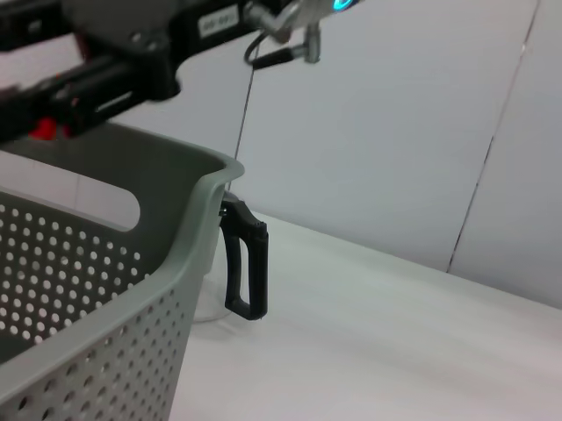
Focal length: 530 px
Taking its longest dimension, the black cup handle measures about 10.6 centimeters.
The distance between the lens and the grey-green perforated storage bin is 16.8 centimeters.
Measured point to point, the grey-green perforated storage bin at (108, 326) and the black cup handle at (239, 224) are 30.5 centimeters apart.
